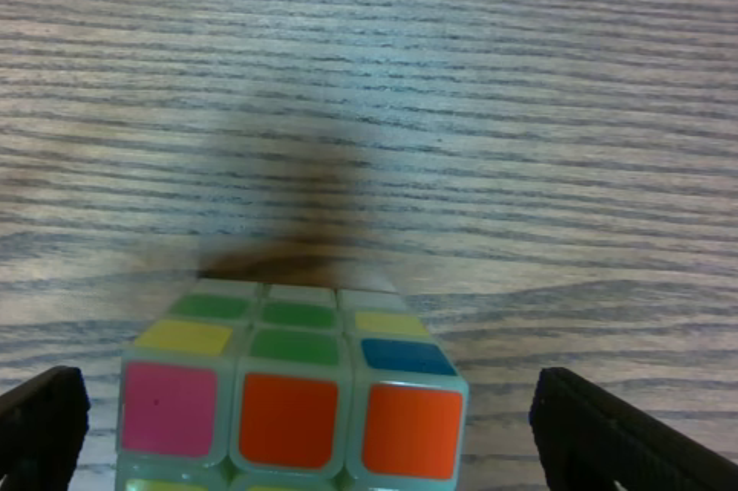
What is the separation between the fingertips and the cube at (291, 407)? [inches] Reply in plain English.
The gap between the jaw tips and the cube at (291, 407) is about 0.7in.
